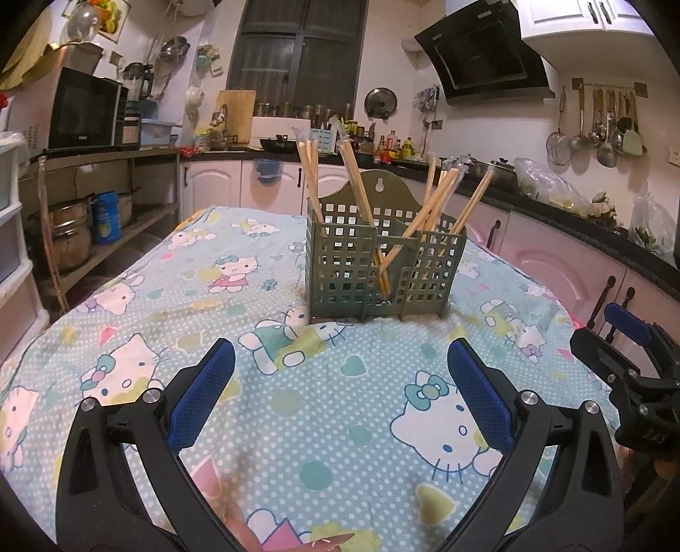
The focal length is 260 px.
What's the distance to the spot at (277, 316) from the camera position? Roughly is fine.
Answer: Approx. 27cm
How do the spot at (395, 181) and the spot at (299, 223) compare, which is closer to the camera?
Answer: The spot at (395, 181)
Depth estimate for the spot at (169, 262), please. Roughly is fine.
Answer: Approx. 36cm
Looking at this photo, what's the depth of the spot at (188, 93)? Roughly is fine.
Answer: Approx. 135cm
